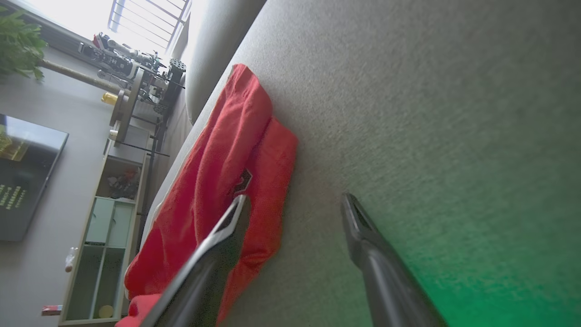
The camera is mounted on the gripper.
What's the distance from my viewpoint to the point at column 394, row 141, in mm? Tell me briefly.
Answer: Somewhere near 99 mm.
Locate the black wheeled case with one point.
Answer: This image doesn't seem to have a black wheeled case in it.
What's the camera depth reading for the garment, in mm? Answer in a sentence.
Answer: It's roughly 142 mm from the lens.
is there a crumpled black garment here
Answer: No.
